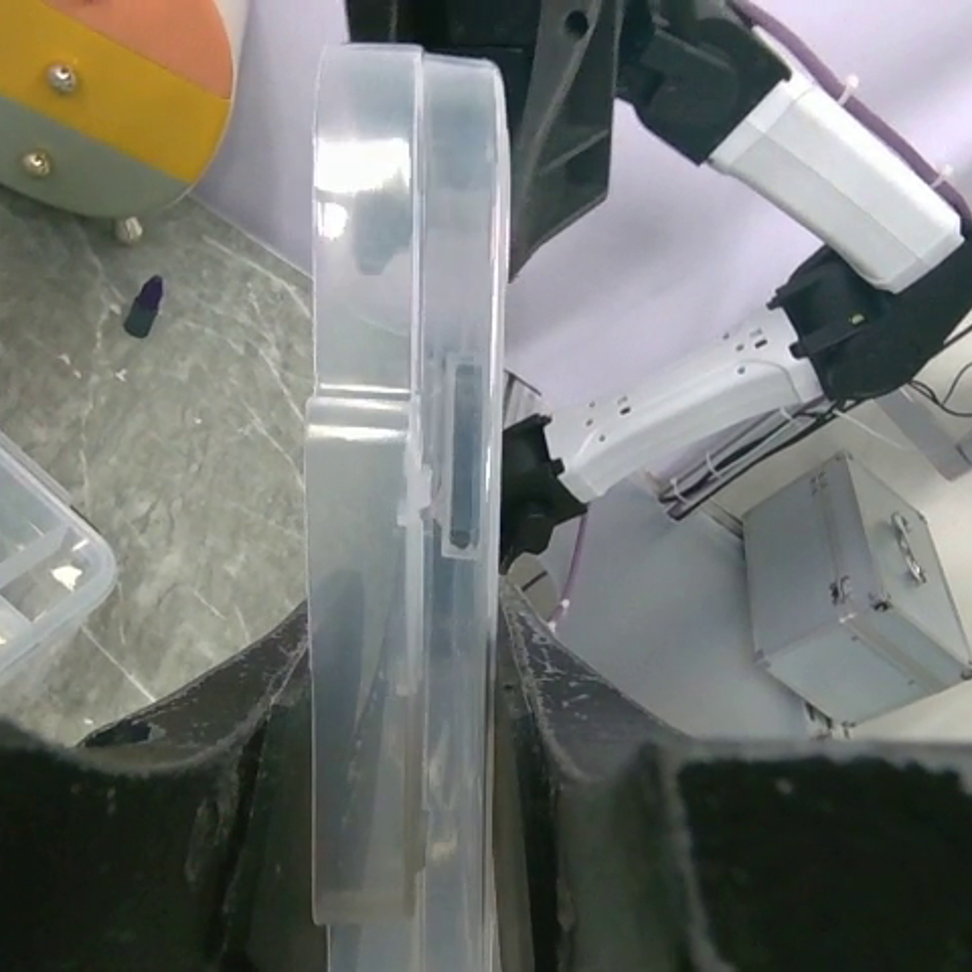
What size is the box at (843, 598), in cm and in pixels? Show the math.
Physical span ≈ 28.7 cm
Edges: (801, 479), (884, 712)
Span in the image = sqrt((884 - 801)^2 + (712 - 479)^2) = 247 px
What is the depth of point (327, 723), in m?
0.103
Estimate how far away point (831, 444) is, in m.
0.960
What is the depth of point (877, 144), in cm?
41.8
